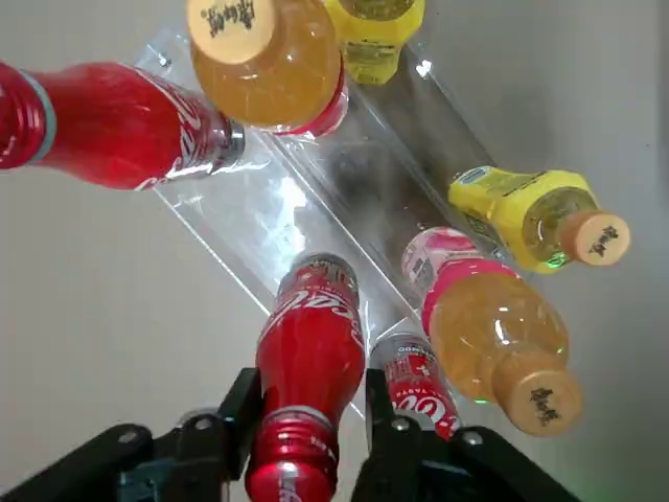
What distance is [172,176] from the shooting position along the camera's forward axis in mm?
184

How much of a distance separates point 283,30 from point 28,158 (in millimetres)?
87

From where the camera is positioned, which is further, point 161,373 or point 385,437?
point 161,373

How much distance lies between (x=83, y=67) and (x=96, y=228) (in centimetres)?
35.7

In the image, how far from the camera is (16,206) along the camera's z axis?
0.45 m

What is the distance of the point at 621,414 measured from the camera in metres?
0.48

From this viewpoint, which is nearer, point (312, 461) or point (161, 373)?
point (312, 461)

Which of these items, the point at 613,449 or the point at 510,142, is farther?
the point at 613,449

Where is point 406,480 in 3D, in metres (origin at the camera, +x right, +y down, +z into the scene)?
(0.014, 0.043, 0.078)

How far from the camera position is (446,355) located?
0.663 ft

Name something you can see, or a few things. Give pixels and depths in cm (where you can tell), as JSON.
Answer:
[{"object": "bottle tray", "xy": [262, 224]}, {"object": "orange drink", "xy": [491, 335], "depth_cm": 19.1}]

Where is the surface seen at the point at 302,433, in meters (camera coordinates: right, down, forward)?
(-0.010, 0.052, 0.118)

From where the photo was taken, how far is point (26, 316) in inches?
18.89

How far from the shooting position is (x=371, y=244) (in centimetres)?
43.6

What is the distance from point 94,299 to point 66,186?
0.430 ft

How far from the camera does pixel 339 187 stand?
424 mm

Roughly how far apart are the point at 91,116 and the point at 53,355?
1.574ft

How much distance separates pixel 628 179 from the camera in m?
0.41
